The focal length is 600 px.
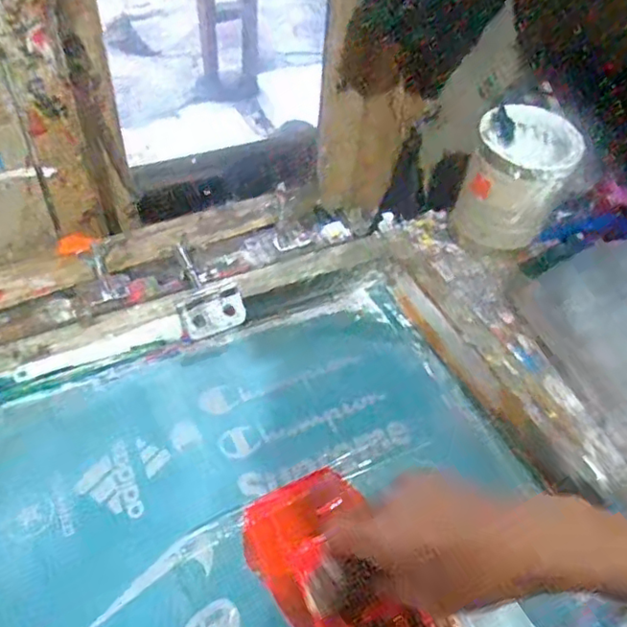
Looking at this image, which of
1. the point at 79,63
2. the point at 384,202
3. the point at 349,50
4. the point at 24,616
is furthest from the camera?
the point at 384,202

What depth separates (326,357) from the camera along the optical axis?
2.000 feet

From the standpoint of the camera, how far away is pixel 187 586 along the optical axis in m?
0.449

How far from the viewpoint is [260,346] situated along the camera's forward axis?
24.02 inches

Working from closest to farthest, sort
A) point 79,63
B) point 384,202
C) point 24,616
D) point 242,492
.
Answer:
point 24,616
point 242,492
point 79,63
point 384,202

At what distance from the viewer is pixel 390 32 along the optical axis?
83.9cm

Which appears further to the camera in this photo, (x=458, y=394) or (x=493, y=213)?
(x=493, y=213)

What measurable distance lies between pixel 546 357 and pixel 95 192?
0.534 metres

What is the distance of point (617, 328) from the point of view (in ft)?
1.926

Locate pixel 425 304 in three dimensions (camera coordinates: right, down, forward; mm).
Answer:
(118, -9, 634)

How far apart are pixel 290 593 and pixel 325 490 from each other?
0.300 ft

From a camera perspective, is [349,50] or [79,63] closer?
[79,63]

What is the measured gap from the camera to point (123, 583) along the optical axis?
0.451m

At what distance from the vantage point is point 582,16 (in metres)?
0.719

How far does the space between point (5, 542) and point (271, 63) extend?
2.359 metres

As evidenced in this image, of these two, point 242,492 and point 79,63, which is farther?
point 79,63

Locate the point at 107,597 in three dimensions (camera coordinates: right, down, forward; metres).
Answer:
(-0.156, 0.216, 0.444)

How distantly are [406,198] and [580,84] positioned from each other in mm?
285

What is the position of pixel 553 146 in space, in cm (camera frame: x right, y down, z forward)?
(27.4, -19.1, 69.3)

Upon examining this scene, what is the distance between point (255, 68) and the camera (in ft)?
8.170

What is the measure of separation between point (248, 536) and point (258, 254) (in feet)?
0.968

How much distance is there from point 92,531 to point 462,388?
14.22 inches

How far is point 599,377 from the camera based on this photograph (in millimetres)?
585
